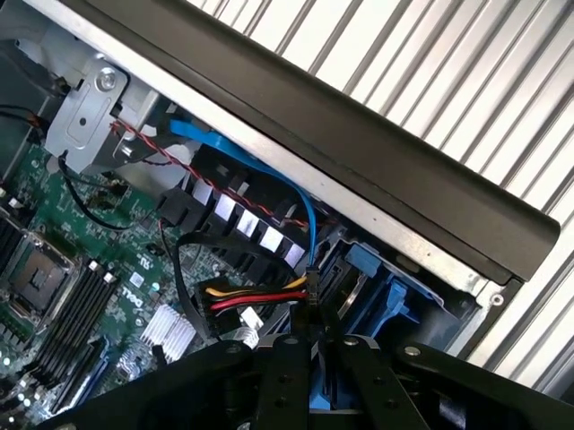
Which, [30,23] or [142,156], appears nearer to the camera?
[142,156]

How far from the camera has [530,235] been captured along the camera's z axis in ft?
0.482

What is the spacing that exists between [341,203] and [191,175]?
0.442 ft

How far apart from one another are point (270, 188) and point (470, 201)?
0.410 feet

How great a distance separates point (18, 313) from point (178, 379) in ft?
1.322

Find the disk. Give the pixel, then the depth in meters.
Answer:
(352, 297), 0.186 meters

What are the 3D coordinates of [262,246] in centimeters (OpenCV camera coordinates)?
(-1.7, 2.0, 25.0)

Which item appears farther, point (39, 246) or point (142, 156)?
point (39, 246)

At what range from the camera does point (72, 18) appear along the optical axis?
0.195 meters

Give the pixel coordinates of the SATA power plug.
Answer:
(260, 296)

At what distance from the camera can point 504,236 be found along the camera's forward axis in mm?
148

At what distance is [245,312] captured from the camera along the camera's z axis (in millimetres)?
274

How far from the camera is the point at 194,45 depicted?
17.8cm

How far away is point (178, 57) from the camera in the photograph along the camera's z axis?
0.591 ft

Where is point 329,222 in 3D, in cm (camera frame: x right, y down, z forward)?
(2.8, 0.2, 23.1)

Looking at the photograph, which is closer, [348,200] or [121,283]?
[348,200]

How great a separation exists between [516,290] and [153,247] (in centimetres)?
30.4

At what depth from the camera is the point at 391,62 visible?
1.069 feet

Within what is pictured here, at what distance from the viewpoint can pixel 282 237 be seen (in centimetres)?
24.1
